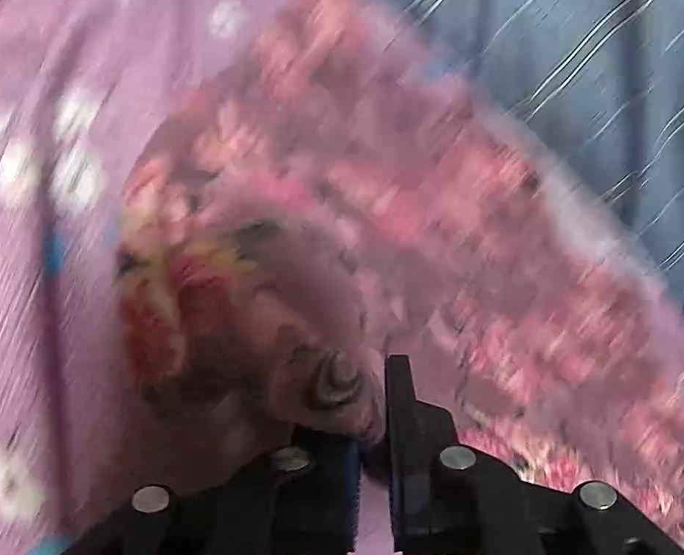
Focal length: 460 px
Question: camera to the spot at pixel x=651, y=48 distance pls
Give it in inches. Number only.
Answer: 13.0

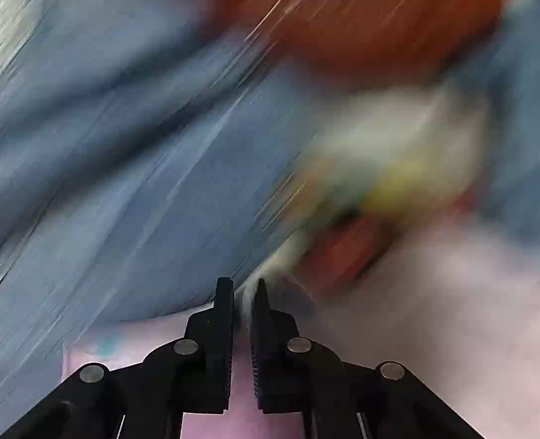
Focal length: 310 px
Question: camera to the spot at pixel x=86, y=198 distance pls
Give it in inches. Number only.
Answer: 4.8

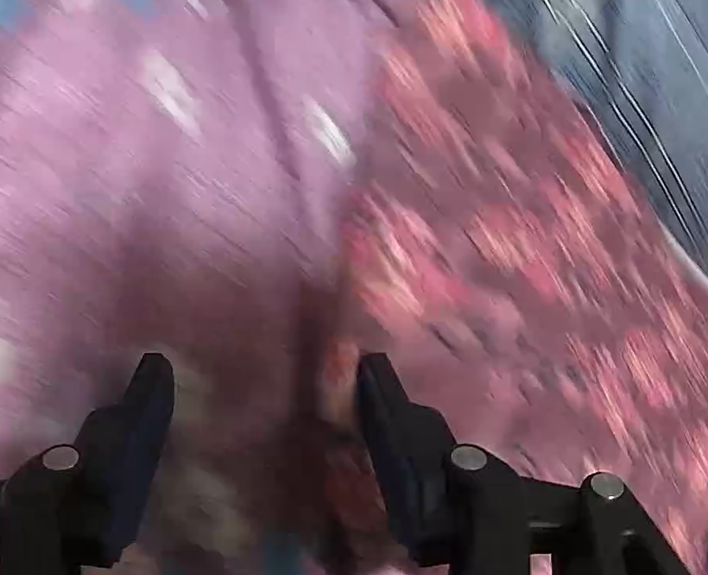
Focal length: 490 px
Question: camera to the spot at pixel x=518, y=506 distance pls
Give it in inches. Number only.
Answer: 2.8

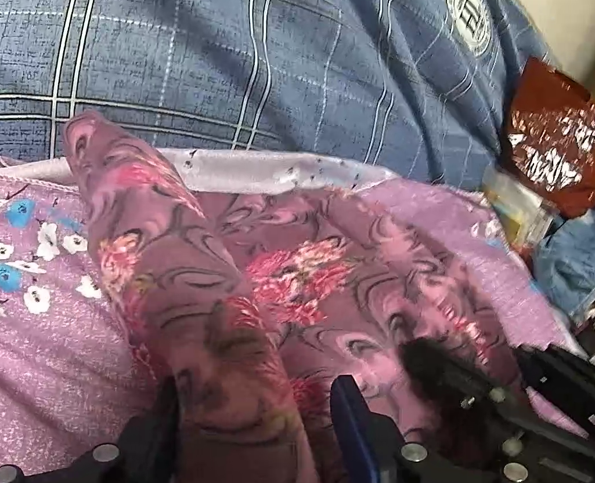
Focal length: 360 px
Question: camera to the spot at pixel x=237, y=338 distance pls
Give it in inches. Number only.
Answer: 4.2

